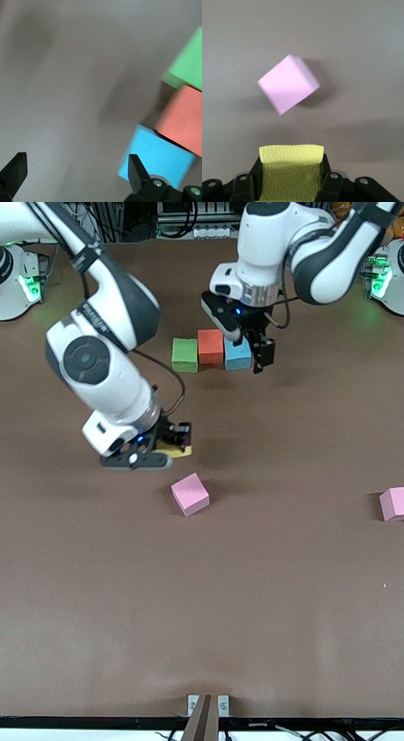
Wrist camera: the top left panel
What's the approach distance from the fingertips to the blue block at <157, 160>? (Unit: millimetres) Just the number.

26

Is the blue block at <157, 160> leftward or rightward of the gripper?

right

